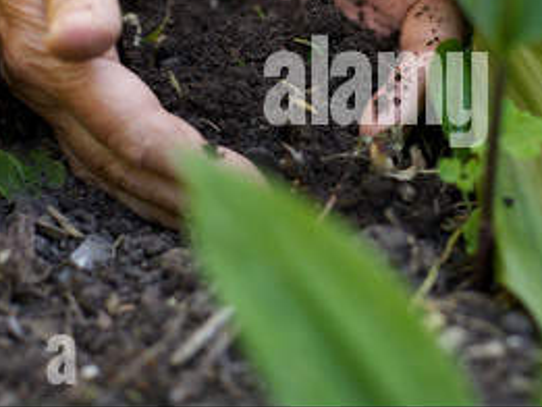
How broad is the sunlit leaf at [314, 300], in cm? Around 5.2 cm, I'd say.
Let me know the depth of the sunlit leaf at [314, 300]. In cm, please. Close to 46.4 cm.
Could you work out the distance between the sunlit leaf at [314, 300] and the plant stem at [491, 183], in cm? Around 8.9 cm, point to point.
